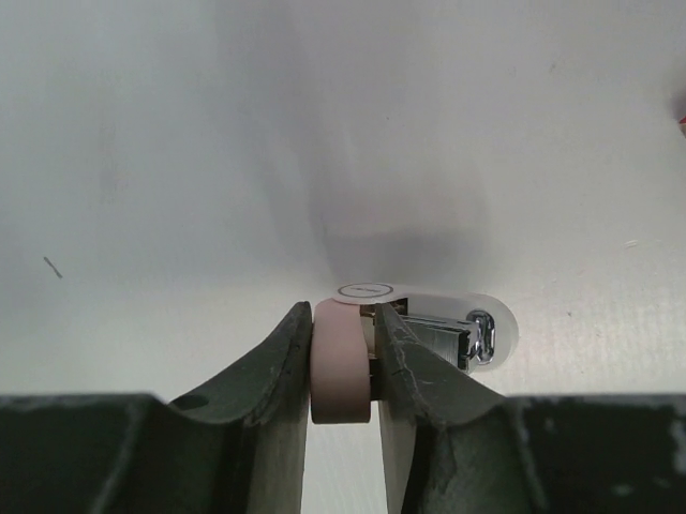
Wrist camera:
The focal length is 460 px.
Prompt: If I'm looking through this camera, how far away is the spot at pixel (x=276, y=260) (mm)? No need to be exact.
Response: 203 mm from the camera.

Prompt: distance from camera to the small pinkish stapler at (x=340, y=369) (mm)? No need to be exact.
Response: 111 mm or so.

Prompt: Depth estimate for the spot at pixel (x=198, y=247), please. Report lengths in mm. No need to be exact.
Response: 208 mm.

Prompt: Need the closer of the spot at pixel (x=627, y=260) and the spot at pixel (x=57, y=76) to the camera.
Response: The spot at pixel (x=627, y=260) is nearer.

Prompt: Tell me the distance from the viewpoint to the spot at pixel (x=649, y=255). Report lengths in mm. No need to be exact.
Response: It's 173 mm away.

